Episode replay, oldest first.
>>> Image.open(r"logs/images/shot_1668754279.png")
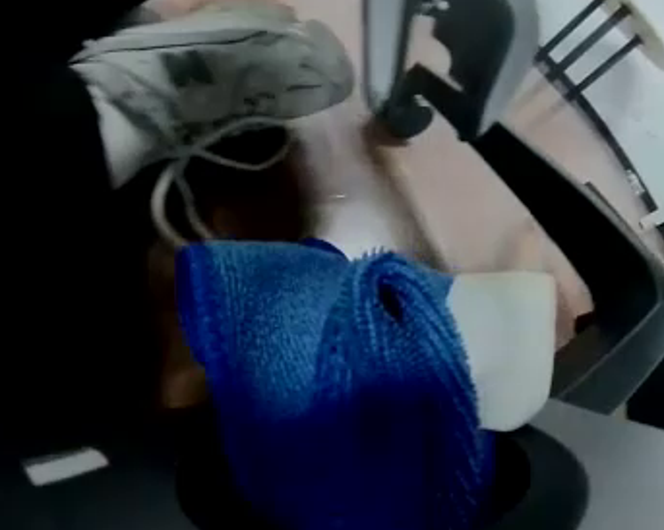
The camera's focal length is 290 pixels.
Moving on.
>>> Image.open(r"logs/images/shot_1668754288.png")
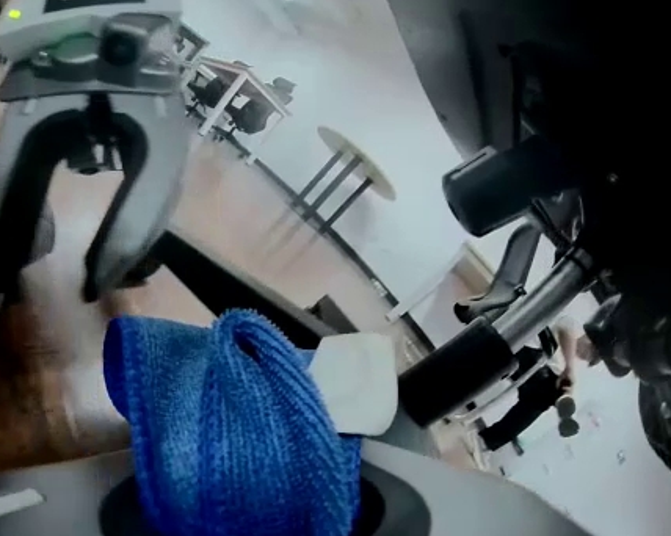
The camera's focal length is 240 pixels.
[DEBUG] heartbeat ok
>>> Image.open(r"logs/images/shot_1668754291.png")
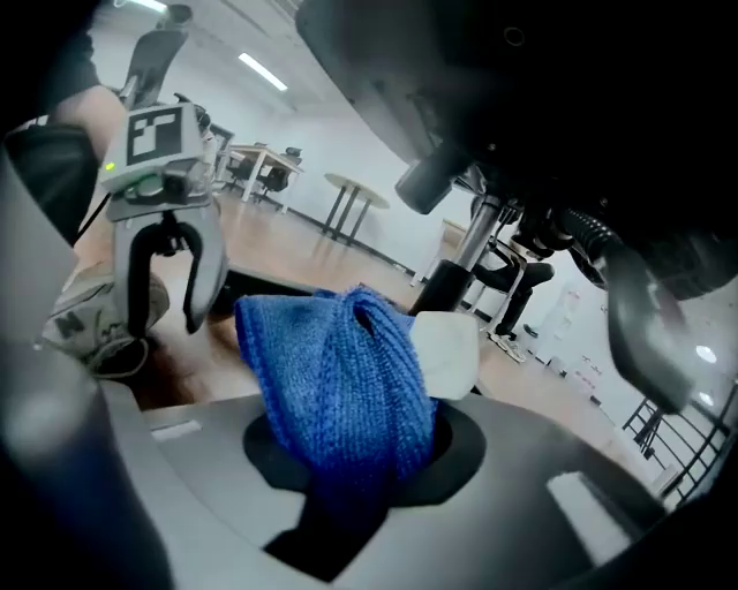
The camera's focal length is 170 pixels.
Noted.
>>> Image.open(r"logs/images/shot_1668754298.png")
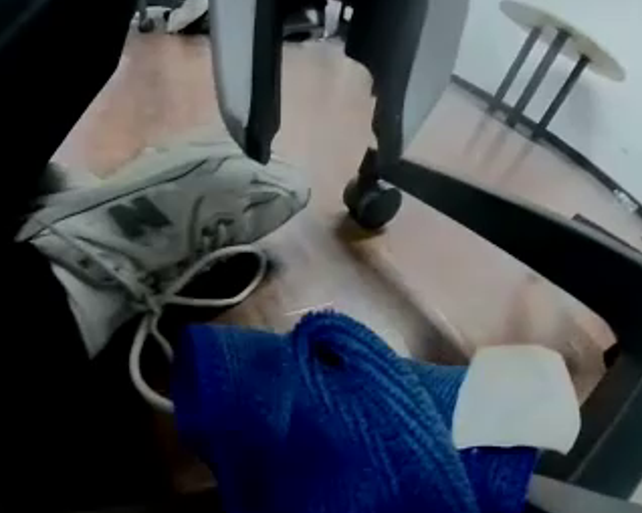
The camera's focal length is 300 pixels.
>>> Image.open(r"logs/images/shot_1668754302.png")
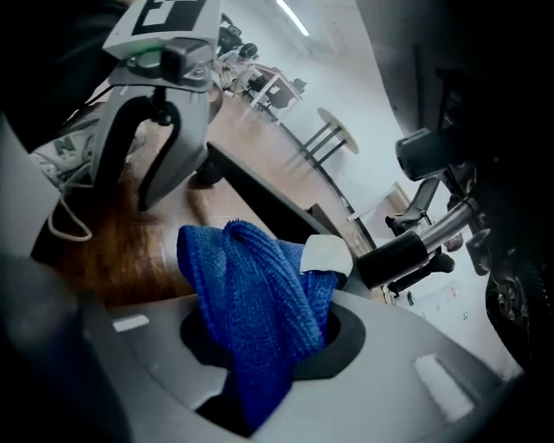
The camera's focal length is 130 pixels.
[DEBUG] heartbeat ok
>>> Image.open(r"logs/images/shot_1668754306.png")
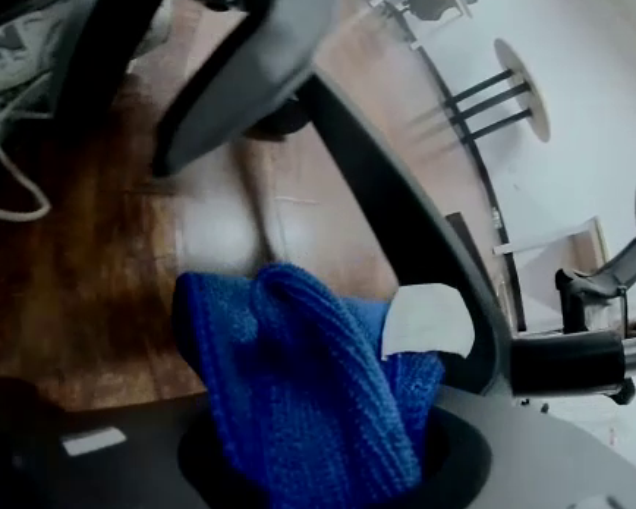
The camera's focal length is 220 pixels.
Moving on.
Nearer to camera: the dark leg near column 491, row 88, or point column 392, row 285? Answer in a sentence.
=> The closer one is point column 392, row 285.
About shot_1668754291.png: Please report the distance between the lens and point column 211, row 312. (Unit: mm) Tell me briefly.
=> Looks like 259 mm.
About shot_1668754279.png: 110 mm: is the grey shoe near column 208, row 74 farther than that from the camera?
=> yes
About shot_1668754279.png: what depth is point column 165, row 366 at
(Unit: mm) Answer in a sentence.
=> That's 158 mm.
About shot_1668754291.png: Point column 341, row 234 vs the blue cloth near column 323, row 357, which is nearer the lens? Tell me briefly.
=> The blue cloth near column 323, row 357, I think.
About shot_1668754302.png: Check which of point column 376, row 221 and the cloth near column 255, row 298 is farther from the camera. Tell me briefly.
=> Point column 376, row 221, by depth.
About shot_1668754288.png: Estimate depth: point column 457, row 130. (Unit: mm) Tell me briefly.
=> 319 mm or so.
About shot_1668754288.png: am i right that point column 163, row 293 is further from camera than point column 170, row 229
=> yes
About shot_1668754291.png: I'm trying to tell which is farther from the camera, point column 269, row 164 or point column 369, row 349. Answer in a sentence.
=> The farther one is point column 269, row 164.
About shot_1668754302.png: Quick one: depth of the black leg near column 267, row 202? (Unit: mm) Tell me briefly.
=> 183 mm.
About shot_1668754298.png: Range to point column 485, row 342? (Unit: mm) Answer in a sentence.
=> The depth is 269 mm.
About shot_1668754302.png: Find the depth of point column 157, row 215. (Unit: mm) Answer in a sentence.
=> Point column 157, row 215 sits about 174 mm away.
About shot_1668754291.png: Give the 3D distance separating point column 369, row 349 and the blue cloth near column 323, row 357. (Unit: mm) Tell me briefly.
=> Best guess: 18 mm.
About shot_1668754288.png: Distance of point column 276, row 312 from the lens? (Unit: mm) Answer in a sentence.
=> The camera is 184 mm from point column 276, row 312.
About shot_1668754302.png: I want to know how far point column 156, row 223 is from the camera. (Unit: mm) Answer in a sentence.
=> The camera is 167 mm from point column 156, row 223.
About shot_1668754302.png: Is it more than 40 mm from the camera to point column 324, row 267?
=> yes
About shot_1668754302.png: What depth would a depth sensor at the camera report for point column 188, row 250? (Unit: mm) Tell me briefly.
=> Estimated at 62 mm.
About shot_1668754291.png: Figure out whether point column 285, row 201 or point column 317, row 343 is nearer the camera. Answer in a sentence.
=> Point column 317, row 343 is in front.
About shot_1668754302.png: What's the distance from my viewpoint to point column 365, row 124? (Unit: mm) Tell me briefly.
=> 1840 mm or so.
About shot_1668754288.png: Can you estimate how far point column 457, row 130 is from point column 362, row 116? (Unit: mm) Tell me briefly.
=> About 2904 mm.
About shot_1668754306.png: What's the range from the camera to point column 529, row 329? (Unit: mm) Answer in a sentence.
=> The camera is 1623 mm from point column 529, row 329.
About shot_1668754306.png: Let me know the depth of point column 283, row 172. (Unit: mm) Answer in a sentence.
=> The camera is 255 mm from point column 283, row 172.
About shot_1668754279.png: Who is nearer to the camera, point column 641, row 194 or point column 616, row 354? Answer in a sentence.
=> Point column 616, row 354 is nearer the lens.
